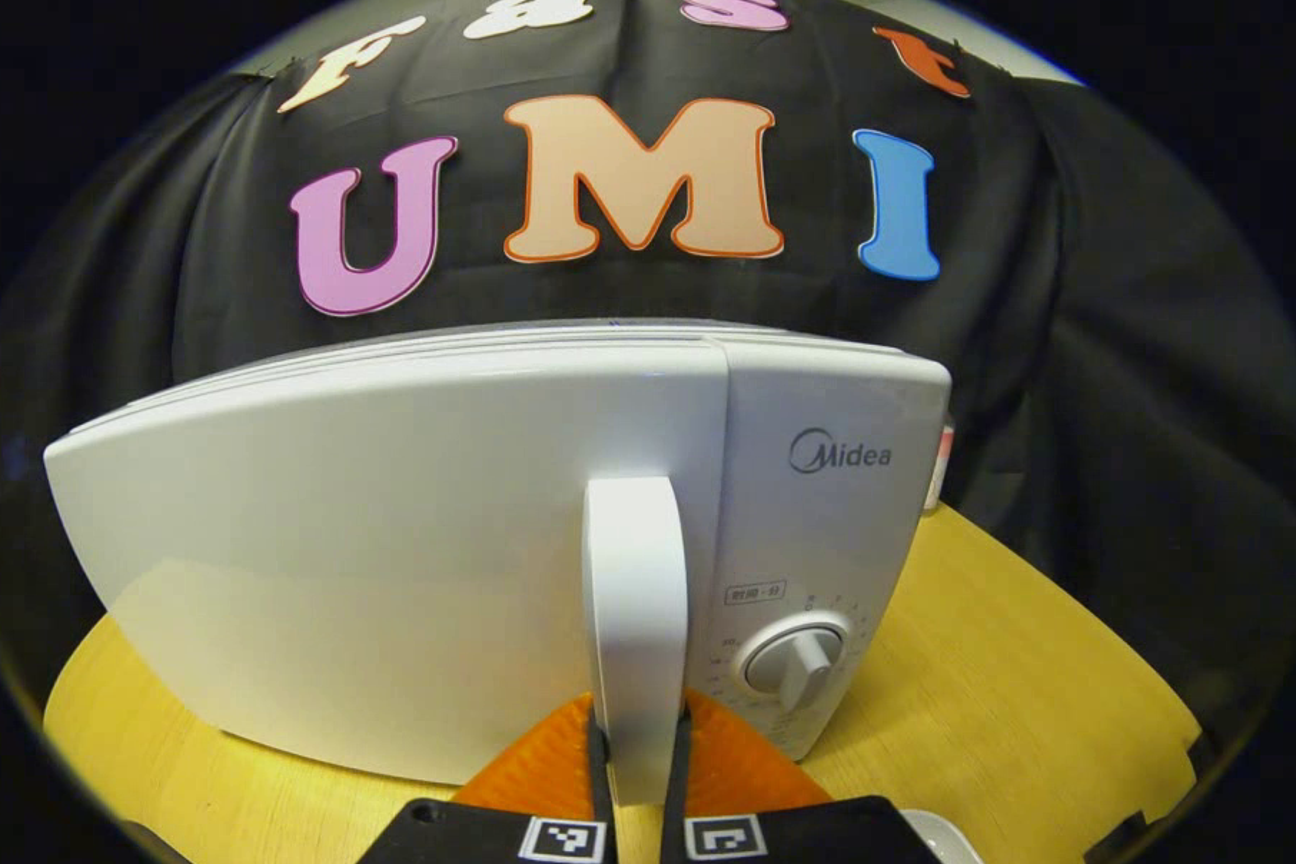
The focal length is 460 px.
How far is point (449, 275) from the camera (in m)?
0.488
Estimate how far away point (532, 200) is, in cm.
43.3
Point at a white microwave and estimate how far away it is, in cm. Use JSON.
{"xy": [399, 550], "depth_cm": 11.0}
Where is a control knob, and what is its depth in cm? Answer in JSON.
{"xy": [797, 661], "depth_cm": 13.5}
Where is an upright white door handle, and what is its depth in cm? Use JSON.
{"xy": [635, 607], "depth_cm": 9.0}
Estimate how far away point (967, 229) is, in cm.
42.2
